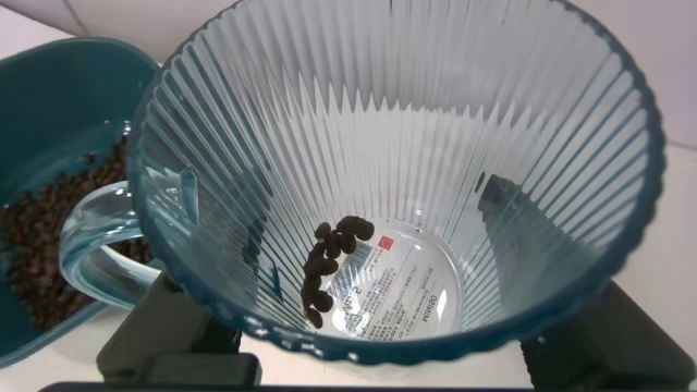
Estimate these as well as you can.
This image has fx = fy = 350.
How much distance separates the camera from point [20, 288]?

0.265 meters

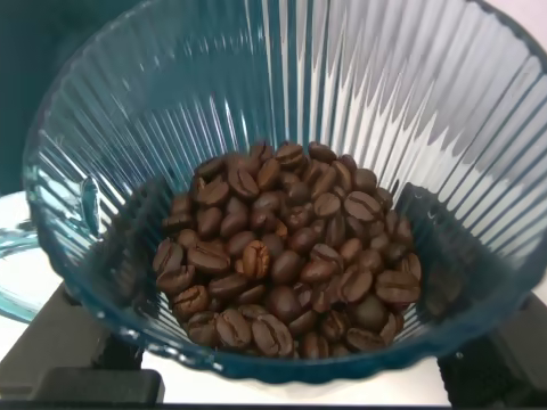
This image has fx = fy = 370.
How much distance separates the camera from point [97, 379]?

0.064 meters

